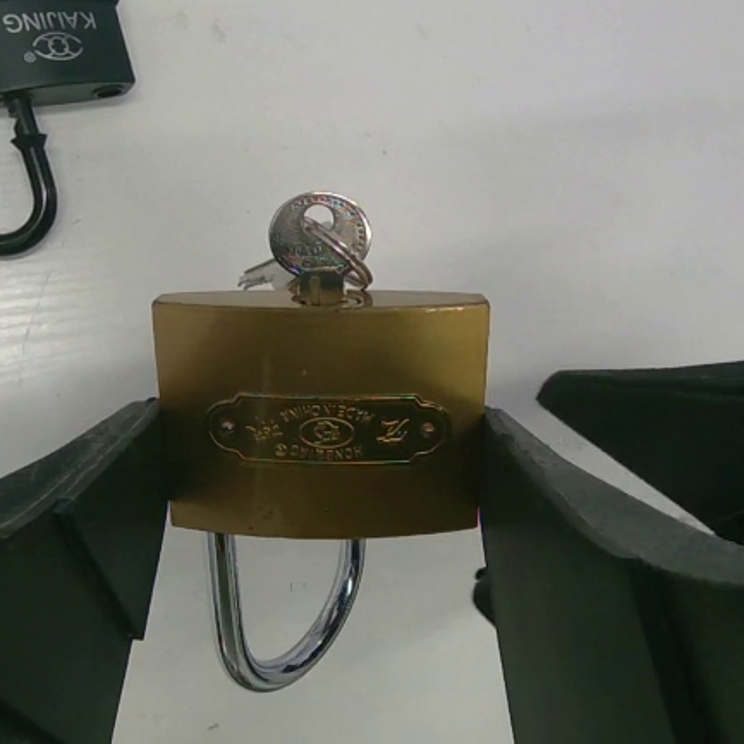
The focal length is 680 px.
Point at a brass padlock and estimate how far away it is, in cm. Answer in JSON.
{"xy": [322, 402], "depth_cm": 13.0}
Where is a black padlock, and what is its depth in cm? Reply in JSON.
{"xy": [35, 9], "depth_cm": 23.3}
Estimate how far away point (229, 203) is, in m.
0.29
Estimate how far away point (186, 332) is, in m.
0.13
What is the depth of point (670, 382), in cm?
21.3
